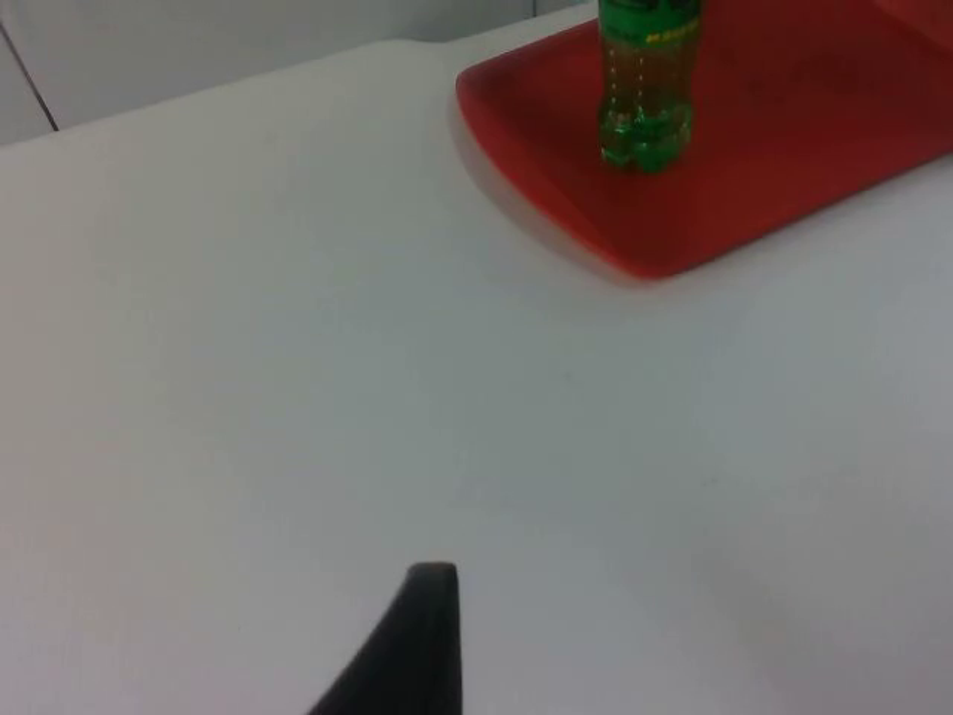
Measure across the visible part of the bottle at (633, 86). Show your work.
Physical span ≈ 5.2 cm
Endpoints: (603, 86), (688, 86)
Apparent span = 688 − 603 = 85 px
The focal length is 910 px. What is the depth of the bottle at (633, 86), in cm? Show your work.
Depth = focal length × physical span / apparent span = 910 × 5.2 / 85 = 55.7 cm
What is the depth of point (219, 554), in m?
0.454
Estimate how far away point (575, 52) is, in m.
0.703
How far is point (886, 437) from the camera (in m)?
0.467
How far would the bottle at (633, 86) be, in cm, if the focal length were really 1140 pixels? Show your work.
Depth = focal length × physical span / apparent span = 1140 × 5.2 / 85 = 69.7 cm
